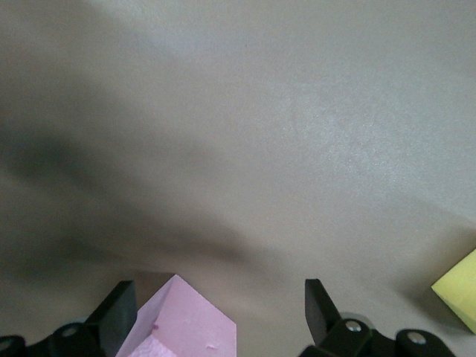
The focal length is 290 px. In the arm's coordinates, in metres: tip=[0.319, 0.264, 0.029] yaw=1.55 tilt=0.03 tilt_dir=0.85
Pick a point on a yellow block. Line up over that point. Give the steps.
Yellow block: pixel (455, 288)
Spot straight below the gripper: (222, 259)
Offset right in the picture: about 0.156 m
Offset up in the picture: about -0.019 m
Picture right, in the arm's axes = (cos(yaw), sin(yaw)) = (cos(1.55), sin(1.55)) = (0.021, 1.000)
Picture up, in the arm's axes = (-sin(yaw), cos(yaw)) = (-1.000, 0.021)
Move = offset right * picture right + offset up * picture up = 0.156 * (0.021, 1.000) + (-0.019) * (-1.000, 0.021) = (0.022, 0.156) m
New position = tip + move = (0.319, 0.264) + (0.022, 0.156) = (0.341, 0.420) m
Distance to move = sqrt(0.022^2 + 0.156^2) = 0.158 m
Lined up already (within 0.02 m)? 0.158 >= 0.02, so no
